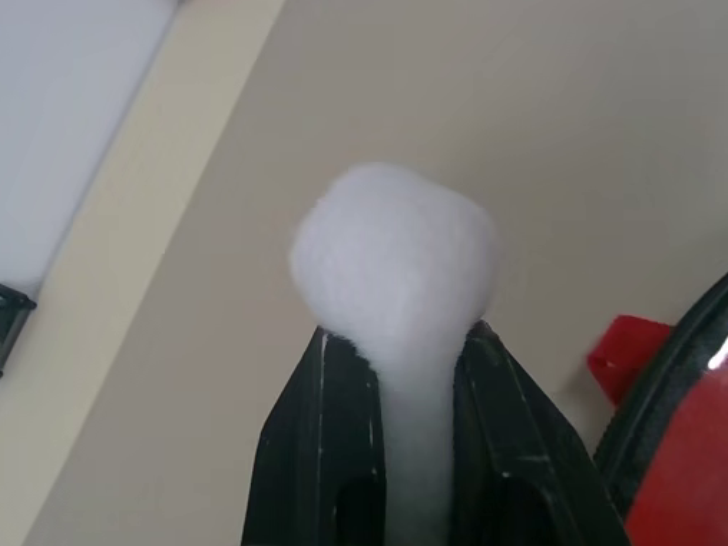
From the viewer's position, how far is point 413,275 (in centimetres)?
7.1

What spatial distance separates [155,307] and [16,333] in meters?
0.223

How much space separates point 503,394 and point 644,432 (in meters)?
0.075

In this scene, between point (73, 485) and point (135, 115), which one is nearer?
point (73, 485)

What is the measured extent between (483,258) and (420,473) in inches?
1.17

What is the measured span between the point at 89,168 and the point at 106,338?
20.7cm

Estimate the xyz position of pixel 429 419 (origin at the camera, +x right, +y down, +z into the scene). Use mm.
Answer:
(8, 18, 68)

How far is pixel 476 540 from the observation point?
0.063 m

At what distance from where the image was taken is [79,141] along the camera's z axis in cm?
49.9

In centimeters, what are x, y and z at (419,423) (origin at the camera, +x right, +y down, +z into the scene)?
(0.7, 1.8, 6.8)

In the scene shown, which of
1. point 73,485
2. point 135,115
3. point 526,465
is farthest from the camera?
point 135,115

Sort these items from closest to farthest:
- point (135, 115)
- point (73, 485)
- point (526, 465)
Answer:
point (526, 465) < point (73, 485) < point (135, 115)

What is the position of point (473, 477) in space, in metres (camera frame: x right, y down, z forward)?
(0.012, 0.023, 0.063)

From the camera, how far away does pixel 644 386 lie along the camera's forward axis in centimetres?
12.5

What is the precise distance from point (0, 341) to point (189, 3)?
1.170ft

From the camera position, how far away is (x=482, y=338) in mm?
73

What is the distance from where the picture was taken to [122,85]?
1.685 feet

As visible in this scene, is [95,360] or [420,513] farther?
[95,360]

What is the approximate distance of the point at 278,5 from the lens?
0.399 m

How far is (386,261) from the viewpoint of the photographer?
7.3 centimetres

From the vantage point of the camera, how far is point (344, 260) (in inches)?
2.97

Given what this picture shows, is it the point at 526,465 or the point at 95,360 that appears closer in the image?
the point at 526,465

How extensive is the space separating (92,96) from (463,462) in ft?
1.755
